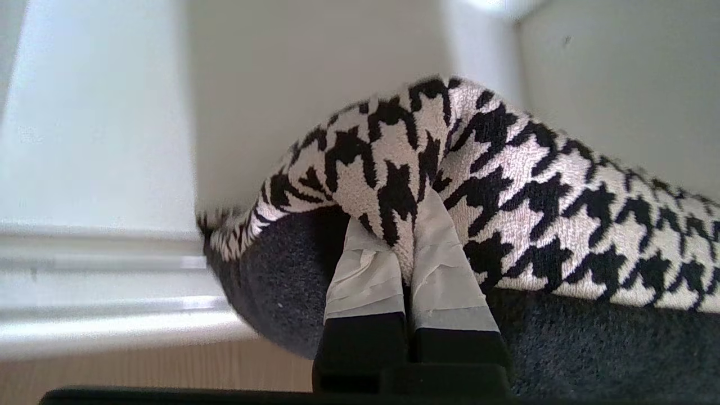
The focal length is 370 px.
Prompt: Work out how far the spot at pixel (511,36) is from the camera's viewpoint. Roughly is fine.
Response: The depth is 0.70 meters.

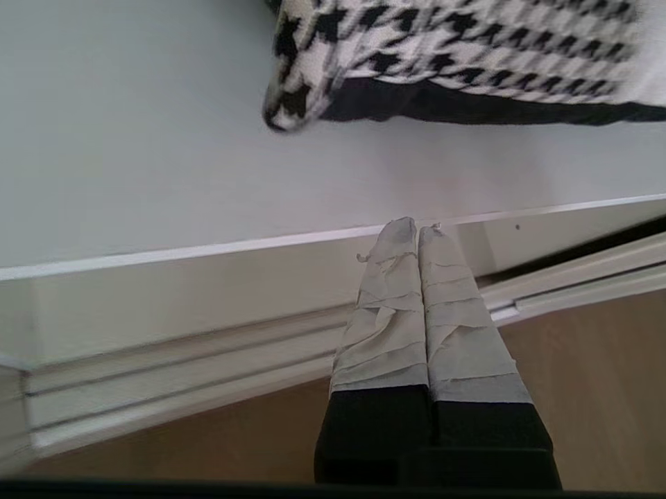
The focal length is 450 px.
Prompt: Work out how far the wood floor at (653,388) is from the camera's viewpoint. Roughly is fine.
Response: The depth is 1.07 meters.

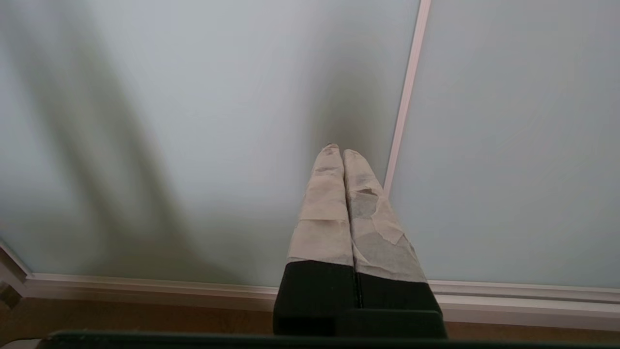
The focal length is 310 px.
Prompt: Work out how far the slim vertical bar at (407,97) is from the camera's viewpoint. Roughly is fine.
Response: The depth is 0.47 meters.

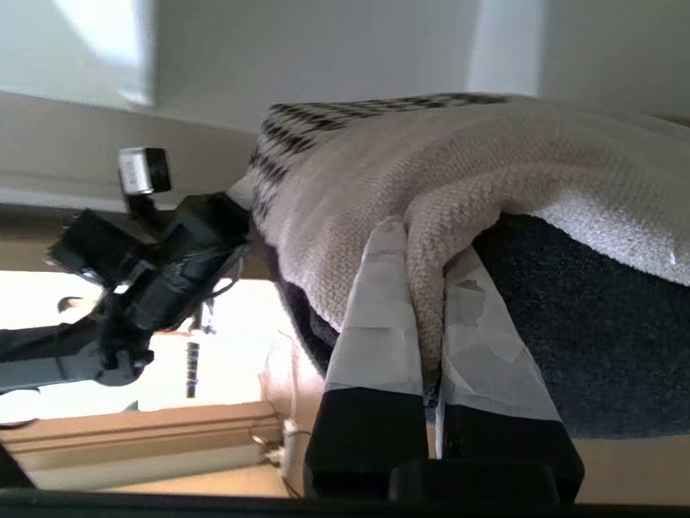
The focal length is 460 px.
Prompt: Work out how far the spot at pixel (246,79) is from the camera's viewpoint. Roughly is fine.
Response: The depth is 0.57 meters.

